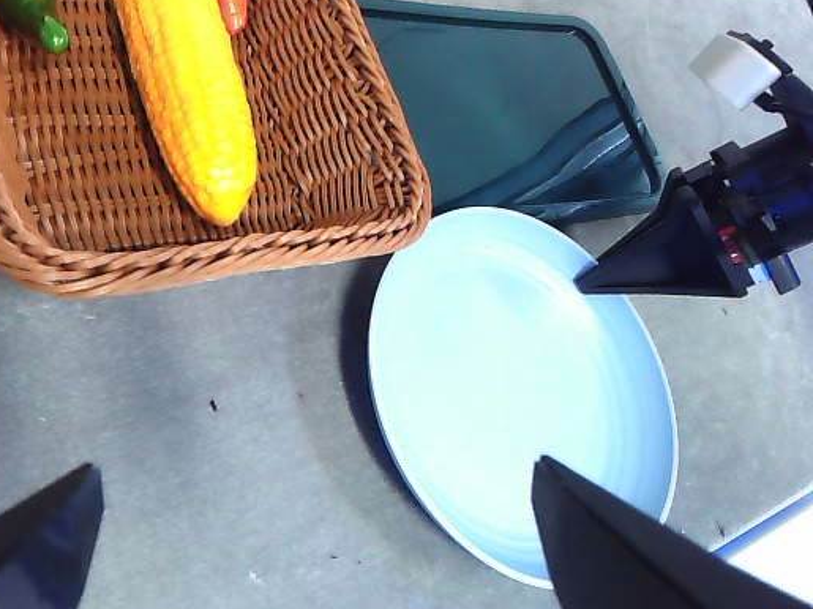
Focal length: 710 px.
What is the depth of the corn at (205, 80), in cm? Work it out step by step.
Physical size ≈ 4.5 cm
Endpoints: (143, 101), (240, 69)
Apparent size = √((240 - 143)² + (101 - 69)²) = 102 px
Depth = focal length × physical size / apparent size = 710 × 4.5 / 102 = 31.3 cm
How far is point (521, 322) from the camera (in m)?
0.420
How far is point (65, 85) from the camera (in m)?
0.330
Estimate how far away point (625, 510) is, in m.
0.099
